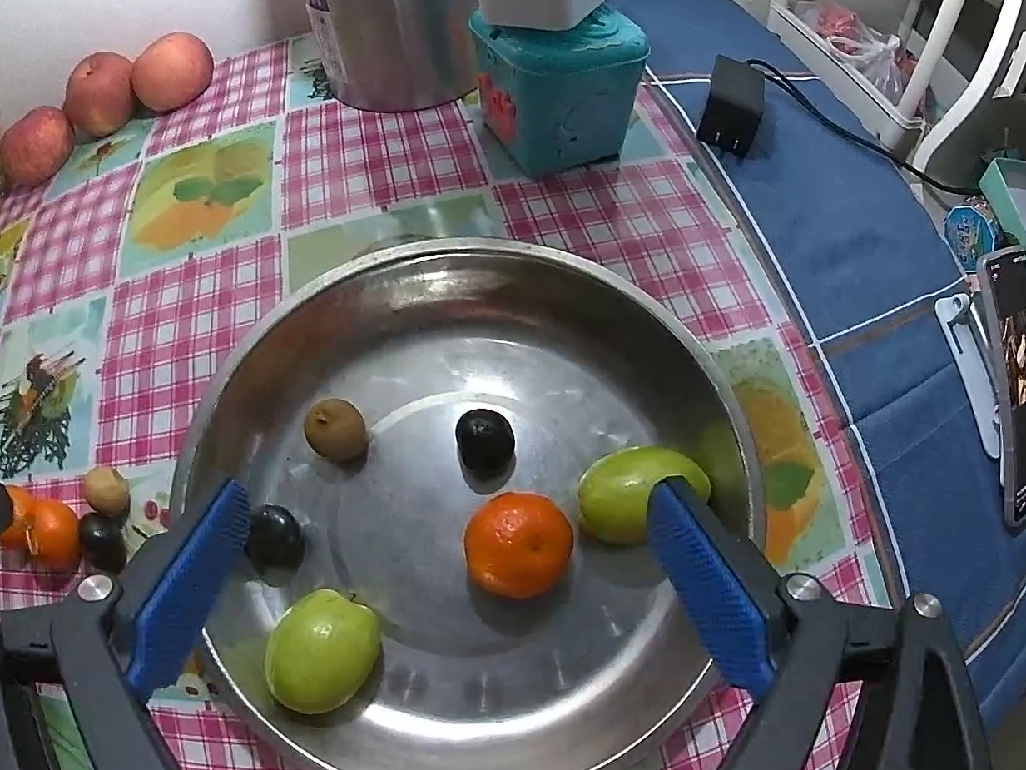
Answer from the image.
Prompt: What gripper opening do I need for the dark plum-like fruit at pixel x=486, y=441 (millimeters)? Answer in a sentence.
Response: A gripper closing on the dark plum-like fruit at pixel x=486, y=441 needs an opening of about 23 mm.

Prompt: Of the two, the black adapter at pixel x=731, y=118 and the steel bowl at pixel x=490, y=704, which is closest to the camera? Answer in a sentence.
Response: Between the black adapter at pixel x=731, y=118 and the steel bowl at pixel x=490, y=704, the one more in the foreground is the steel bowl.

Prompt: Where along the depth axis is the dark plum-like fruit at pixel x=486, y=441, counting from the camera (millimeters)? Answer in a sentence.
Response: The estimated depth of the dark plum-like fruit at pixel x=486, y=441 from the camera is 195 mm.

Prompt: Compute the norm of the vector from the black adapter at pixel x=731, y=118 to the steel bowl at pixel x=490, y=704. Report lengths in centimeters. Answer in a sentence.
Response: The vector from the black adapter at pixel x=731, y=118 to the steel bowl at pixel x=490, y=704 has a length of 33.9 cm.

